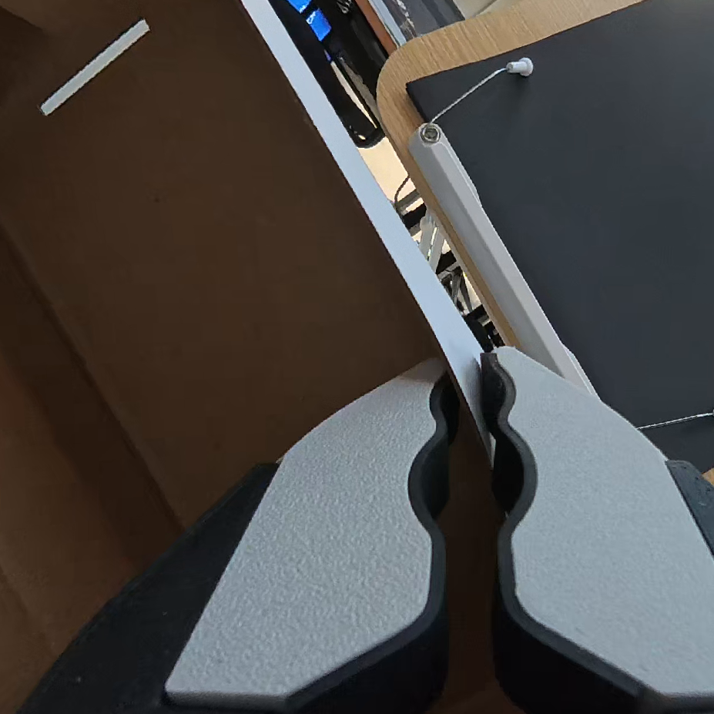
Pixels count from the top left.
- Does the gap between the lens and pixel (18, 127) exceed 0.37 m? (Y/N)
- N.
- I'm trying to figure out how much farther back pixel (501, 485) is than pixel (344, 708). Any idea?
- 0.036 m.
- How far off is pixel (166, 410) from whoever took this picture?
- 0.191 m.
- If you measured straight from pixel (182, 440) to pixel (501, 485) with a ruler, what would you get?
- 0.114 m.
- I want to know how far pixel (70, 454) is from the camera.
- 0.177 m.
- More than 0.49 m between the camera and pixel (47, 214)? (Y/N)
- N.
